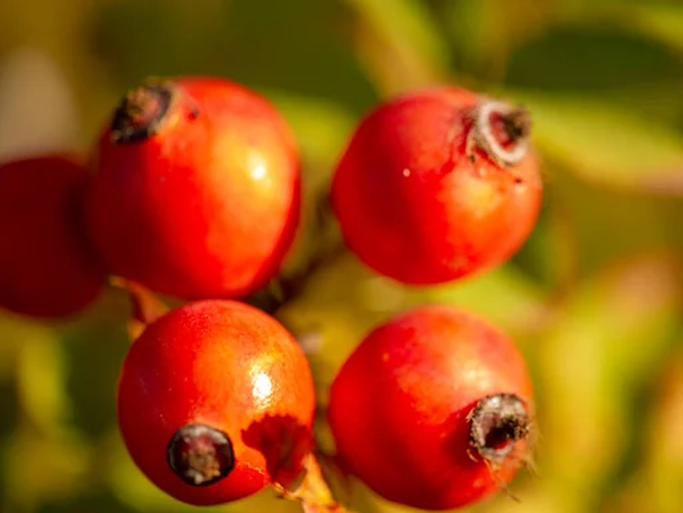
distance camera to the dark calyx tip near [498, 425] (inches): 3
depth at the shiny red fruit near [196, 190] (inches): 3
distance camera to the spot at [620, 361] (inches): 4
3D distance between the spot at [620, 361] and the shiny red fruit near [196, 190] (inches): 2
